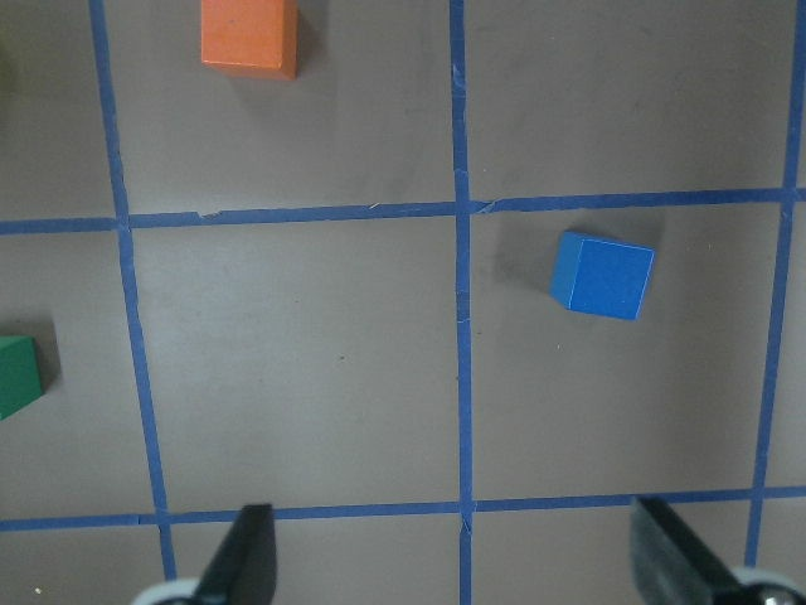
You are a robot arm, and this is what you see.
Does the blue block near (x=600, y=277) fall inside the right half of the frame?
Yes.
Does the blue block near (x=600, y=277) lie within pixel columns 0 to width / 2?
No.
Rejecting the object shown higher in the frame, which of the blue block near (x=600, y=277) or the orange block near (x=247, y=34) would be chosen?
The blue block.
